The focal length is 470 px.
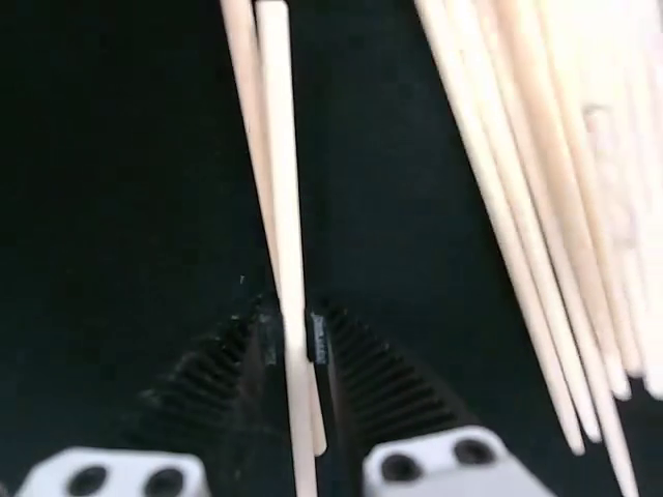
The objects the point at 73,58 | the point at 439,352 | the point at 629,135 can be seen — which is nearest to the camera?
the point at 73,58

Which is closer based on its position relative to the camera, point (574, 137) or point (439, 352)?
point (574, 137)

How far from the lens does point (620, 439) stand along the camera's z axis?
175 millimetres

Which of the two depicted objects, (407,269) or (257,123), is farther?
(407,269)

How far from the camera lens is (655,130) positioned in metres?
0.13

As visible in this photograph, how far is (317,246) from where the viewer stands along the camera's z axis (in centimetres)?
13.3

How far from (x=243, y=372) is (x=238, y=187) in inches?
1.94

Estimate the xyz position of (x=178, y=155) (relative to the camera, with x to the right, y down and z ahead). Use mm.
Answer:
(-37, -22, 120)

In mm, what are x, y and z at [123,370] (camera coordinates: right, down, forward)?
(-60, 38, 141)

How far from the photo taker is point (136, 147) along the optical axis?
0.387ft

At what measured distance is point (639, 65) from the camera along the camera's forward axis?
0.405 ft

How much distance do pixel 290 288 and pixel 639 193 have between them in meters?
0.10

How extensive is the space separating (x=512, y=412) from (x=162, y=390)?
125mm

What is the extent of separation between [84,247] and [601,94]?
143mm

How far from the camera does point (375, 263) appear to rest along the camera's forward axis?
13.7 cm

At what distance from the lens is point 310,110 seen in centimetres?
11.9

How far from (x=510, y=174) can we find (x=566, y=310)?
5.3 cm

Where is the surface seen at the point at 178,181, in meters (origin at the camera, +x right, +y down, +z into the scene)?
(-0.038, -0.015, 0.122)

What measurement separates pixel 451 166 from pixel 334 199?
0.03 m

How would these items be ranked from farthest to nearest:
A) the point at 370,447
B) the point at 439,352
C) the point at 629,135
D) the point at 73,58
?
the point at 439,352 > the point at 629,135 > the point at 73,58 > the point at 370,447

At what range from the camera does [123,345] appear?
138mm

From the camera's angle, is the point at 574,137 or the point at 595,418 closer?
the point at 574,137

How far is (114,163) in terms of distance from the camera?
119 mm
